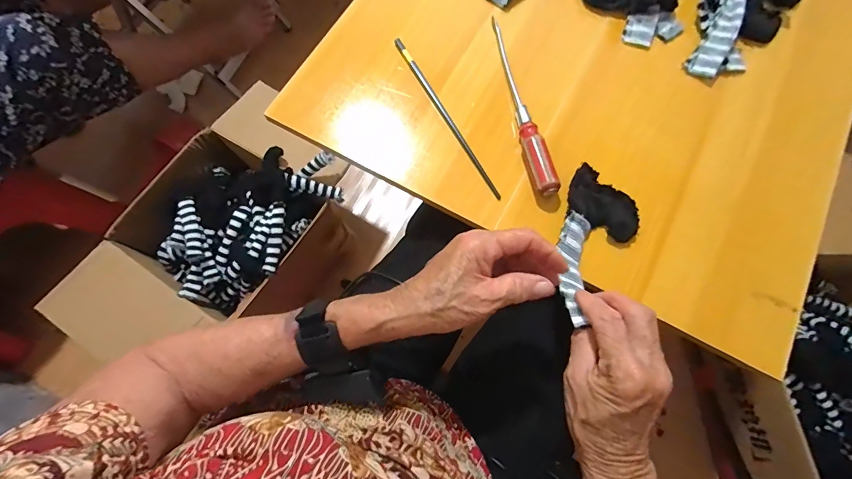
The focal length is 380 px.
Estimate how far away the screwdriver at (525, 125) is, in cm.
43.2
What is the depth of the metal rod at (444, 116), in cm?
44.1
